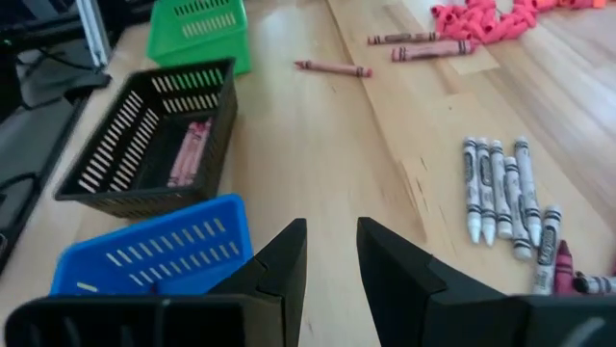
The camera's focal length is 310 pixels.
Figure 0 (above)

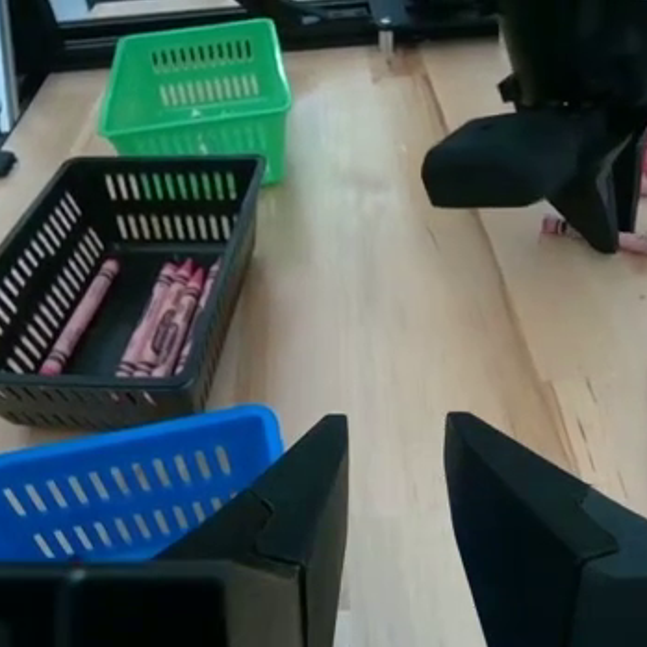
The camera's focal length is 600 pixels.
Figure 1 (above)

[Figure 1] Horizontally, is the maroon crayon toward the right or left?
Left.
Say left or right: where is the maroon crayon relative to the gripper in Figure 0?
Right.
